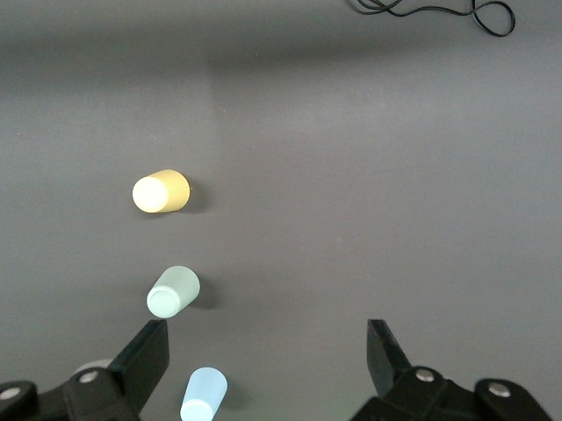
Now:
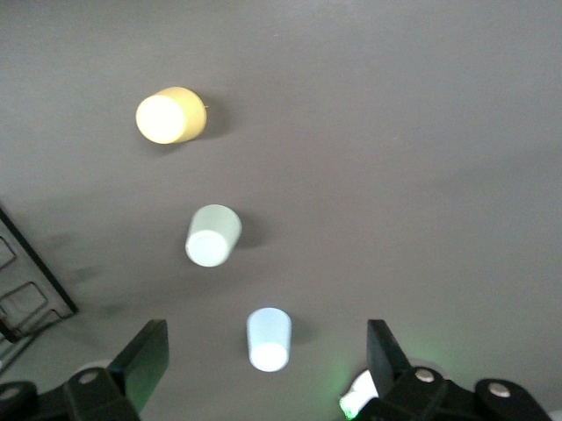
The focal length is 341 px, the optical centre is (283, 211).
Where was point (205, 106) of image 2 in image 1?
[190, 188]
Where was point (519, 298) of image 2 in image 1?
hidden
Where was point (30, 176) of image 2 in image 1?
[42, 215]
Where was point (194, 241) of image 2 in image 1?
[153, 293]
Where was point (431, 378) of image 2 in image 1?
on the gripper
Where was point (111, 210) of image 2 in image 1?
[97, 254]
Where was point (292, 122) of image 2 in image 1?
[256, 212]
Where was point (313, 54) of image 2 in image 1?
[280, 165]
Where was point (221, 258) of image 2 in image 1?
[171, 312]
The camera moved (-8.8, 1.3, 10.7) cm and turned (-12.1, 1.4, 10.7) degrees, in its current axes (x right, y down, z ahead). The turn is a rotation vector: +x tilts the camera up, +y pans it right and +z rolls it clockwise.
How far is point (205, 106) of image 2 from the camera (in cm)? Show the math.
Same point in image 1: (190, 188)
Lens distortion: small
Without the rotation = (190, 188) rotated by (12.1, -1.4, -10.7) degrees = (168, 133)
Disparity in x = 168 − 205 = -37 px
Pixels from centre = 168 − 283 = -115 px
Depth = (focal length × move right − pixels from centre × move ahead) ÷ disparity = (341 × (-8.8) − (-115) × 10.7) ÷ (-37) = (-3000.8 − (-1230.5)) ÷ (-37) = -1770.3 ÷ (-37) = 47.8 cm
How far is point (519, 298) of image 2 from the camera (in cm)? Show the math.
Same point in image 1: hidden, so can't triangulate
Depth by eye ≈ 63.2 cm
